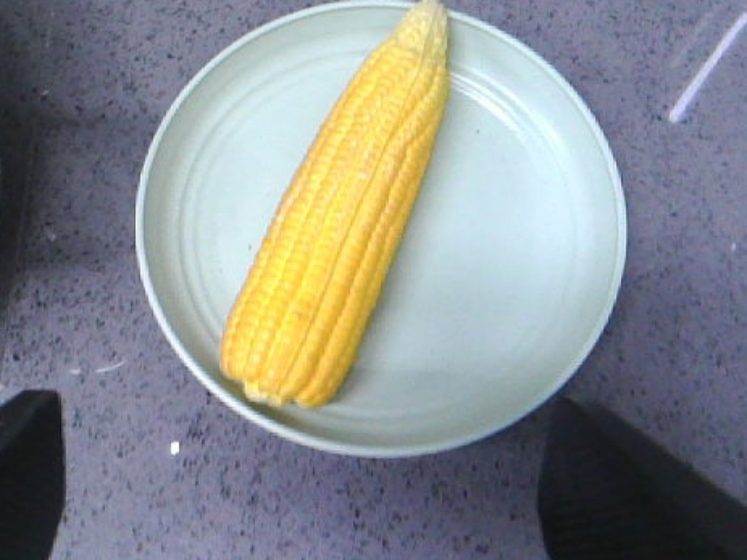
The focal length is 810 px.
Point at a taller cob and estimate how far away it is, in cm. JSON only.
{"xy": [296, 326], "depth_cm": 28.7}
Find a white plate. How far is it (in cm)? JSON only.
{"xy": [502, 284], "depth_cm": 33.5}
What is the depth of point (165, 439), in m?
0.329
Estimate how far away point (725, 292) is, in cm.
34.2
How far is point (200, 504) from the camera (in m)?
0.321
